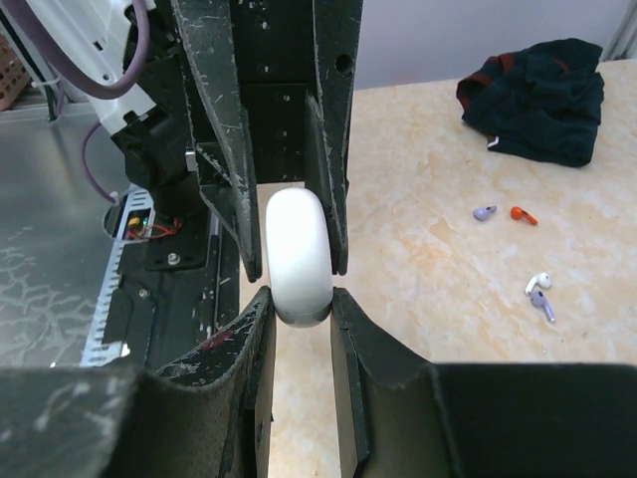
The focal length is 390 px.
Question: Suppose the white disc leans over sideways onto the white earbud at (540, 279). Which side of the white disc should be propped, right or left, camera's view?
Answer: right

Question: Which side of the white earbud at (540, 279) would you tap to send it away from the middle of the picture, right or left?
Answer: left

